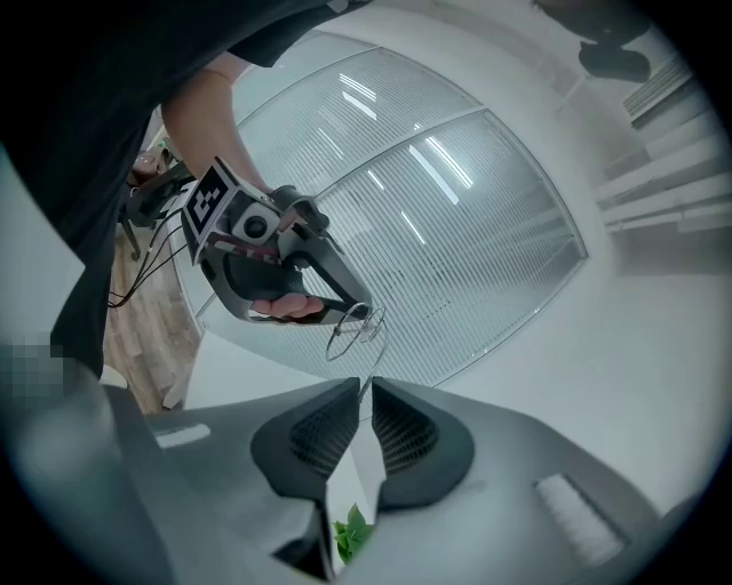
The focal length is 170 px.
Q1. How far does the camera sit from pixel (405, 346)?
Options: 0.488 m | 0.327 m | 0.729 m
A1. 0.729 m

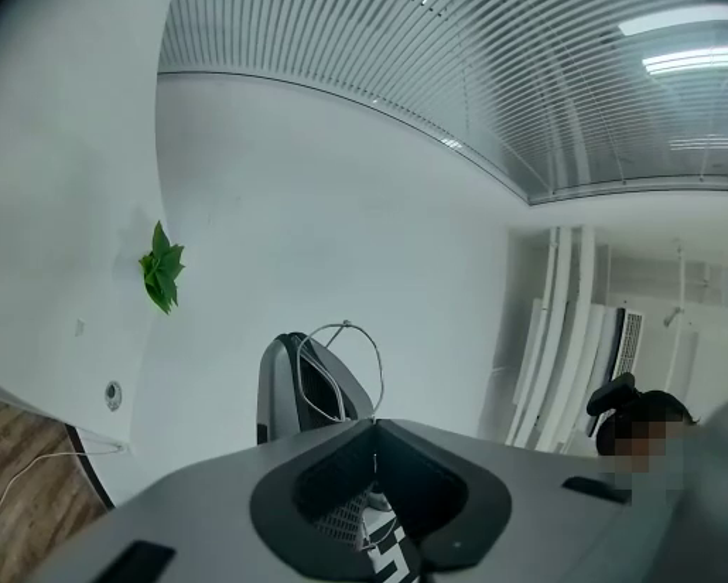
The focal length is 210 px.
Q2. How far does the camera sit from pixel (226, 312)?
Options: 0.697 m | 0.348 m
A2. 0.697 m

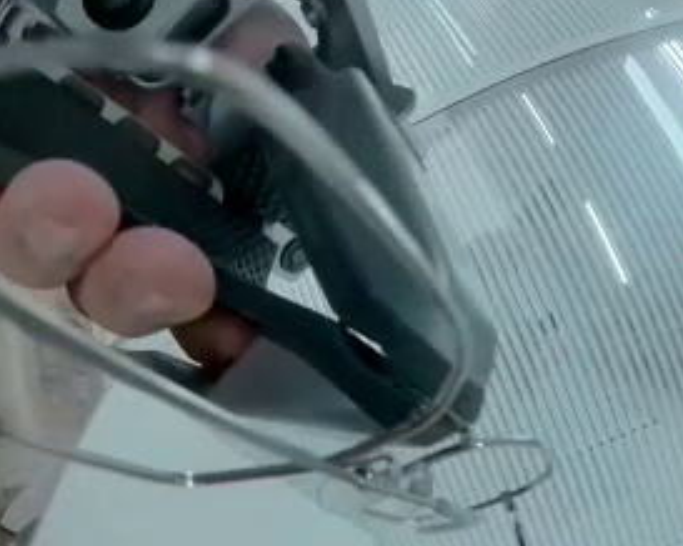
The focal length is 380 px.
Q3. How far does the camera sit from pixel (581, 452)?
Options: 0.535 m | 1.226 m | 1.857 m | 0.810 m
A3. 0.535 m

